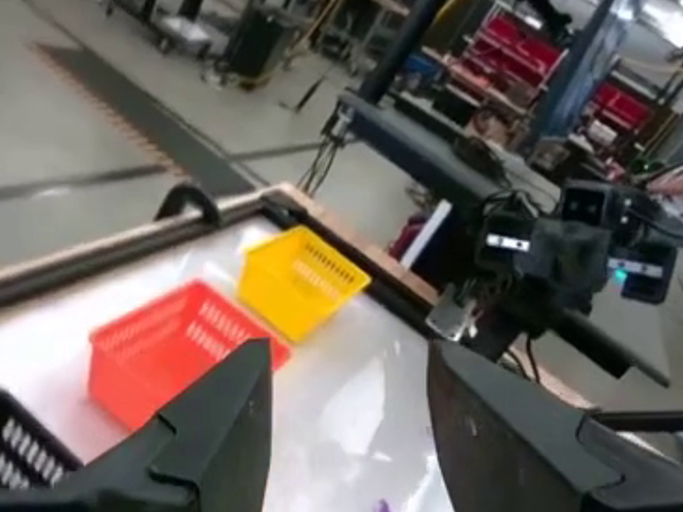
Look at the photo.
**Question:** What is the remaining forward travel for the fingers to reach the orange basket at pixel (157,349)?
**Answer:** around 375 mm

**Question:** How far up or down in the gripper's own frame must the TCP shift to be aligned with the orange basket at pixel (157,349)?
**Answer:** down by 198 mm

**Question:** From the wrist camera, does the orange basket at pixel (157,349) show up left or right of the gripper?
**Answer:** left

